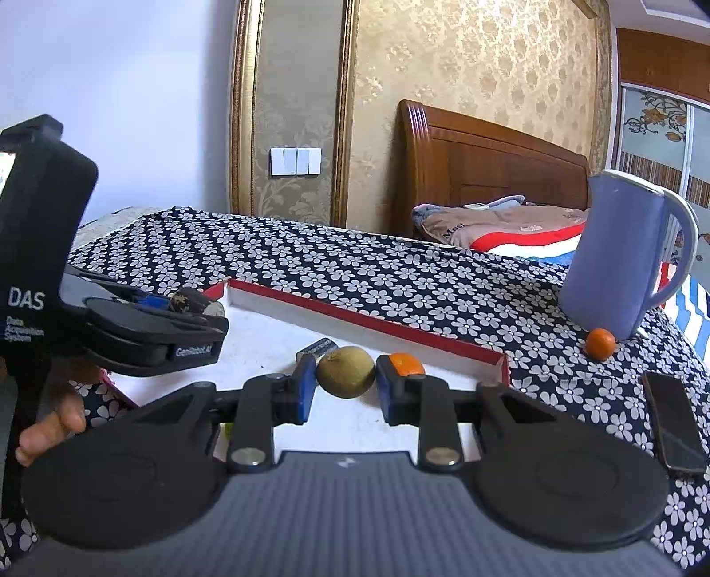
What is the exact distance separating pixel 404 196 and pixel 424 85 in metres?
0.499

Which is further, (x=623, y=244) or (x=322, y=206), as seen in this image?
(x=322, y=206)

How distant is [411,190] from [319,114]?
0.448m

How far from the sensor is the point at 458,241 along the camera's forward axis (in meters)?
1.016

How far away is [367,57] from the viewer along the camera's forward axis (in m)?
1.025

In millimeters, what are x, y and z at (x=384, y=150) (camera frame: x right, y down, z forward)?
(157, -510, 1221)

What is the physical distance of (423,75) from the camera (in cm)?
115.4

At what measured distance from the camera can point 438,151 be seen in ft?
4.021

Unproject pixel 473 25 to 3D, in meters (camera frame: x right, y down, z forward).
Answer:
(0.613, -1.212, 1.136)

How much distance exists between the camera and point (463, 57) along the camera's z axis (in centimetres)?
119.4

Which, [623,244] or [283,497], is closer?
[283,497]

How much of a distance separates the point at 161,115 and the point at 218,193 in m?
0.347

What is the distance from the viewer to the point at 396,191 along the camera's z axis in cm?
132.0

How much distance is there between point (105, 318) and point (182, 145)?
1.041 meters

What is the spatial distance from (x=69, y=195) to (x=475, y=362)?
0.323 meters

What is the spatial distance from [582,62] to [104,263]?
9.664ft

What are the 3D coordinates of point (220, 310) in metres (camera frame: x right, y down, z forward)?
(-0.094, 0.023, 0.237)

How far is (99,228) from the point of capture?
65.1 cm

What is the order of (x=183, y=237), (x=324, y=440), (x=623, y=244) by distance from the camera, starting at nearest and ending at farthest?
(x=324, y=440) → (x=623, y=244) → (x=183, y=237)

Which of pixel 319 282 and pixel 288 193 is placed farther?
pixel 288 193

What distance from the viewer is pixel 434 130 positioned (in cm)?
120.4

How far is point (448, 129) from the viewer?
1.237 m

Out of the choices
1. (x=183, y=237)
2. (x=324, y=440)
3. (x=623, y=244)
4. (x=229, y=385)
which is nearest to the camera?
(x=324, y=440)
